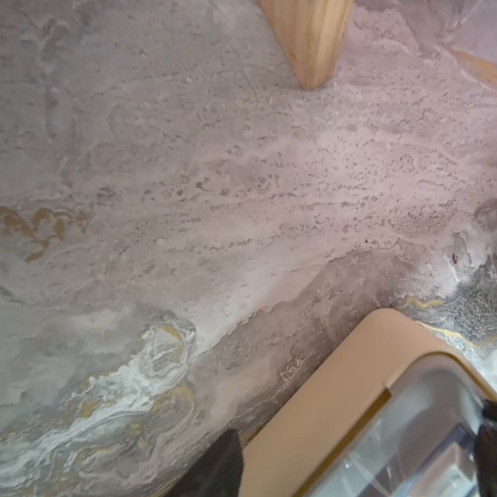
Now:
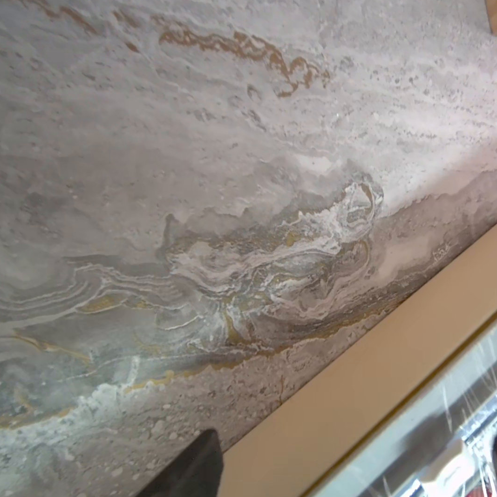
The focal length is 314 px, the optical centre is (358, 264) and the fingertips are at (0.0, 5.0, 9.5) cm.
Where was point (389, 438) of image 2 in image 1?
out of view
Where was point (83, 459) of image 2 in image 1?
out of view
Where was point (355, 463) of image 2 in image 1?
out of view
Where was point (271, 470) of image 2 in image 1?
out of view
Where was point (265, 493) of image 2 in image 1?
out of view
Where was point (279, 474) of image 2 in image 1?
out of view
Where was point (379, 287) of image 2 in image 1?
[216, 429]
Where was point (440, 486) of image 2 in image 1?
out of view
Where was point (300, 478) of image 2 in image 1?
out of view
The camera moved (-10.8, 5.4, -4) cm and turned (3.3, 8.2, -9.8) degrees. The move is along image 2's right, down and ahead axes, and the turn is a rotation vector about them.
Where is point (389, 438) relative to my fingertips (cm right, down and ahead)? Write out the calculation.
Same point in image 1: out of view, so can't triangulate
Estimated depth ≈ 10.7 cm
Right of the camera ≈ 1.1 cm
Down from the camera ≈ 5.6 cm
Offset = (right, down, depth) - fingertips = (1.1, 5.6, 10.7) - (0.0, 5.0, 9.5) = (1.1, 0.6, 1.2) cm
Between the fingers? maybe
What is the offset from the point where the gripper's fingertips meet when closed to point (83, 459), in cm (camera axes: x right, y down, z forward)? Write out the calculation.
Same point in image 1: out of view, so can't triangulate
Estimated depth ≈ 13.1 cm
Right of the camera ≈ -11.5 cm
Down from the camera ≈ 7.7 cm
Offset = (right, down, depth) - fingertips = (-11.5, 7.7, 13.1) - (0.0, 5.0, 9.5) = (-11.5, 2.7, 3.6) cm
Between the fingers? no
